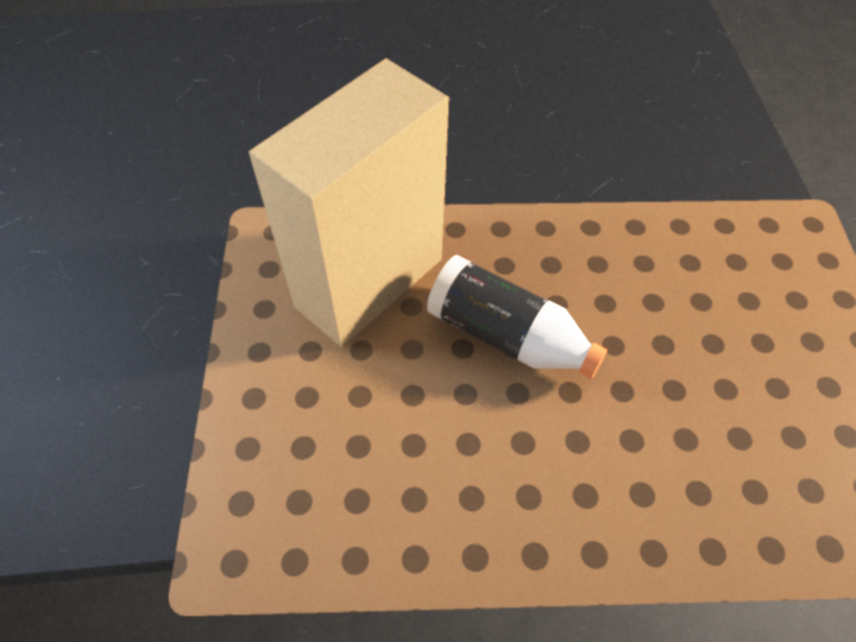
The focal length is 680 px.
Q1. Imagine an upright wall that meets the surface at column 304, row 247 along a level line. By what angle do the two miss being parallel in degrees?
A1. 0

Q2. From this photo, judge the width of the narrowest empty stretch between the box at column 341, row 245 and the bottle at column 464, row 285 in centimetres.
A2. 3.1

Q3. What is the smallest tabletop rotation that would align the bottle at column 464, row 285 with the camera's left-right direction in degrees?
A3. 32

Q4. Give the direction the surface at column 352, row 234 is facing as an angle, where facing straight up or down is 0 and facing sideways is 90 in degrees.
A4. 90

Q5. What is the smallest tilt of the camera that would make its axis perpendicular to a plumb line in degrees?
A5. 58

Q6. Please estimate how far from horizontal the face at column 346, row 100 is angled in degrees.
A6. 0

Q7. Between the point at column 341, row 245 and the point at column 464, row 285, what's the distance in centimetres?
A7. 13.2

